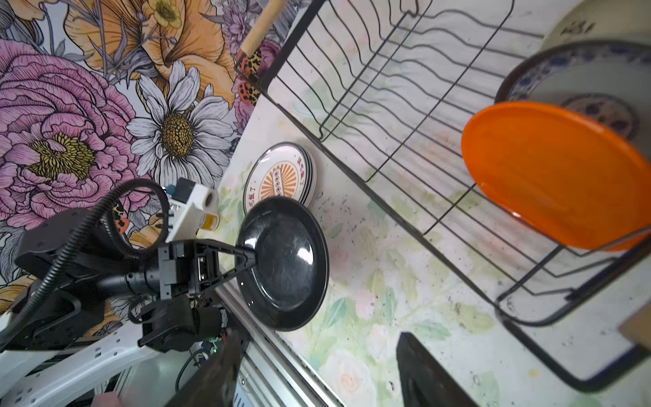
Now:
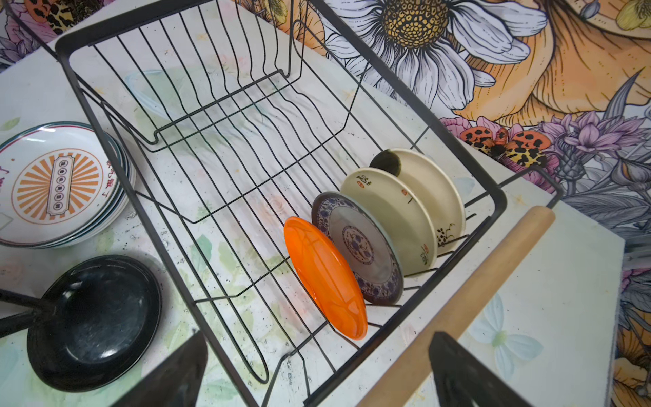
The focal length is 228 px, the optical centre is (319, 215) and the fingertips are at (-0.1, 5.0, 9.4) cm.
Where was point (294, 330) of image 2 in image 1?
[507, 266]
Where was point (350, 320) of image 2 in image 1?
[615, 219]
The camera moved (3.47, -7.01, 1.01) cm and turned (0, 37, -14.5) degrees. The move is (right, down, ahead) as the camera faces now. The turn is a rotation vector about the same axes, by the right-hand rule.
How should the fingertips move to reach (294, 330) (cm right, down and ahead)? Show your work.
In image 1: (507, 266)
Lens distortion: small, but non-square pixels can throw off triangulation
Estimated depth ≈ 32.5 cm
Right of the camera ≈ -3.5 cm
Down from the camera ≈ 15.3 cm
From the fingertips = (right, down, depth) − fingertips = (-3.5, 15.3, 32.5) − (-0.1, 5.0, 9.4) = (-3.4, 10.3, 23.1) cm
Between the fingers? no
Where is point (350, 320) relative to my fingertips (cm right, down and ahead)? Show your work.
In image 1: (615, 219)
Lens distortion: small, but non-square pixels can throw off triangulation
Estimated depth ≈ 24.2 cm
Right of the camera ≈ 3.3 cm
Down from the camera ≈ 10.3 cm
From the fingertips = (right, down, depth) − fingertips = (3.3, 10.3, 24.2) − (-0.1, 5.0, 9.4) = (3.4, 5.3, 14.8) cm
Between the fingers? no
